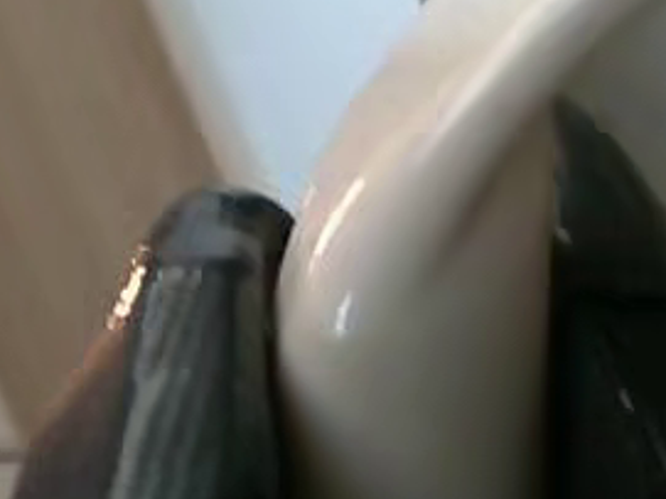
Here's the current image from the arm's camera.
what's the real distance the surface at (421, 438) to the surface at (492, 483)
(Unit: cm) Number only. 0.6
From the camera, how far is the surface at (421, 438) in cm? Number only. 6.7
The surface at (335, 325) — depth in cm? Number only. 6.5
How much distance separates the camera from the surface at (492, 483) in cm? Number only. 6.9
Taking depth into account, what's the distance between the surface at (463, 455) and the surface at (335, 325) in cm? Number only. 1.2
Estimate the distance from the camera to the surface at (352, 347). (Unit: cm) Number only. 6.5
